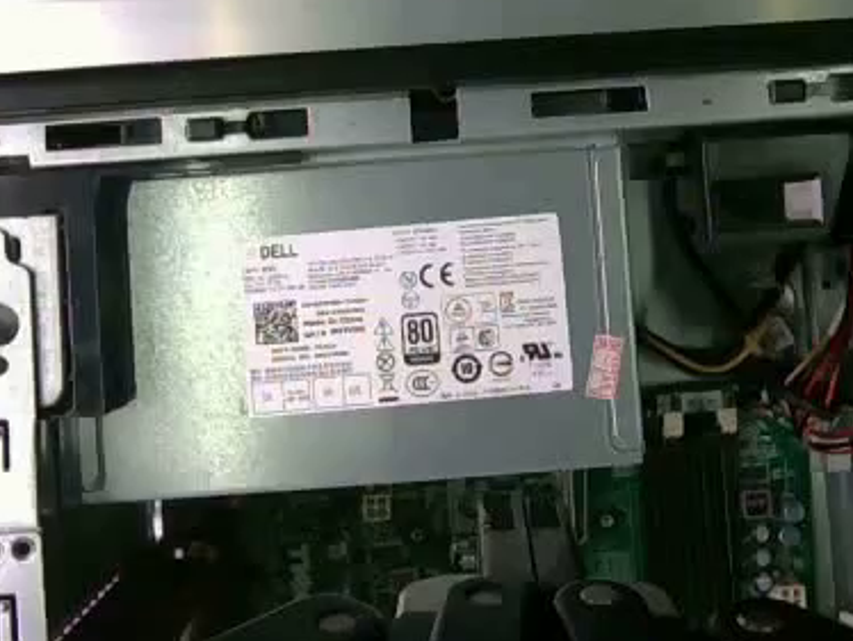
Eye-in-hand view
Drag the grey metal box at (183, 441) horizontally toward the nearest side edge of the frame. Which of its sides is at the back, left or right?
=> Right
If I add a logo on one half, which half makes it overlap the part of the grey metal box at (183, 441), right or left?
=> Left
